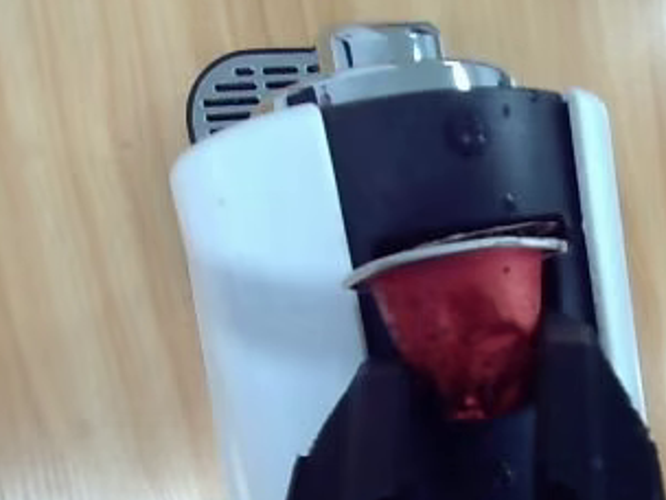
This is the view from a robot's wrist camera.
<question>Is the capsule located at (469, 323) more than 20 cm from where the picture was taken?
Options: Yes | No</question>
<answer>No</answer>
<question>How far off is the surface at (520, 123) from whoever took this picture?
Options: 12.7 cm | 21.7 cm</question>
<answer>12.7 cm</answer>
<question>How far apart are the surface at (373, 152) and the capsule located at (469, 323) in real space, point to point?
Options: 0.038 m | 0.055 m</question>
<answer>0.038 m</answer>
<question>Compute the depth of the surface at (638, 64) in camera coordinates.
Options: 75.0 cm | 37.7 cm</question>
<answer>37.7 cm</answer>
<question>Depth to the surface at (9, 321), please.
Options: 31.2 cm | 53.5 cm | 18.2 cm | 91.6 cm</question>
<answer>31.2 cm</answer>
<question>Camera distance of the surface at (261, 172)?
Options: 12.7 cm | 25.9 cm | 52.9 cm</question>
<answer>12.7 cm</answer>
